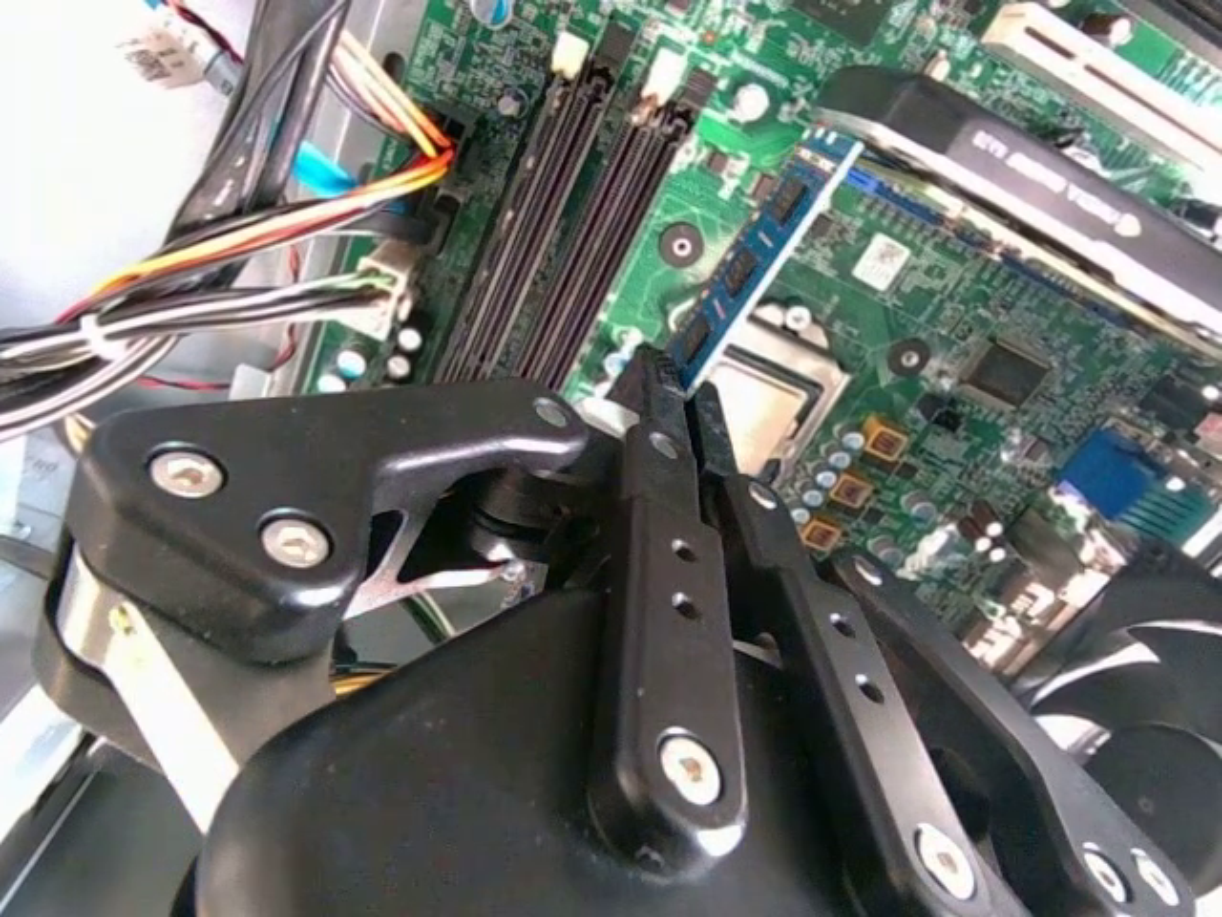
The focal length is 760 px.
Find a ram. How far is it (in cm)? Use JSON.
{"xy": [764, 251], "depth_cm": 15.3}
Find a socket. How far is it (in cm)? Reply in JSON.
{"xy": [764, 392], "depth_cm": 21.8}
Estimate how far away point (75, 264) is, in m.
0.216
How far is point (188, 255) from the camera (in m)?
0.150
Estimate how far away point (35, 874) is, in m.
0.208
